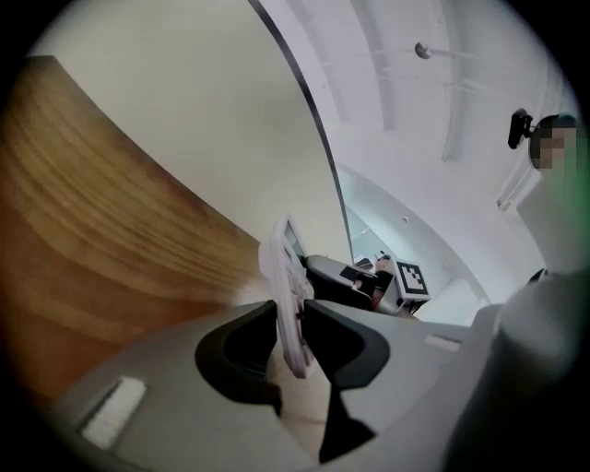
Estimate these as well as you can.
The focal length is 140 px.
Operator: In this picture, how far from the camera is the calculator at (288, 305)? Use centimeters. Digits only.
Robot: 10.1
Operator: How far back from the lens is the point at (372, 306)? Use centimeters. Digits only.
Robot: 16.4
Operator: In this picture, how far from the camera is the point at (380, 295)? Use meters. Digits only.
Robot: 0.168
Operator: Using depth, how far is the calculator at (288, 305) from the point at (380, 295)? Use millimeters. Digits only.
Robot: 146
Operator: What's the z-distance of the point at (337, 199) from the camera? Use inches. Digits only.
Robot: 15.1
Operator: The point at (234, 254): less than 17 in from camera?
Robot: yes
